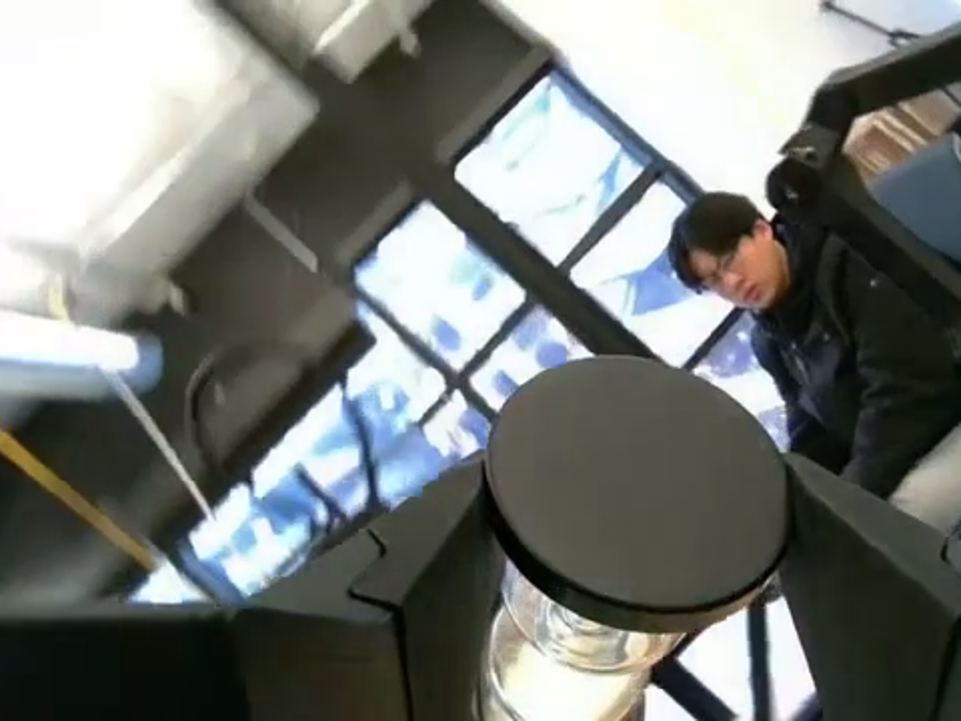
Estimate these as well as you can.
gripper opening for the black cap ... 4.3 centimeters
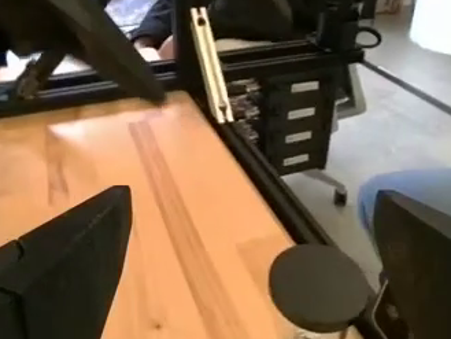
gripper opening for the black round cap at x=320, y=290 ... 4.5 centimeters
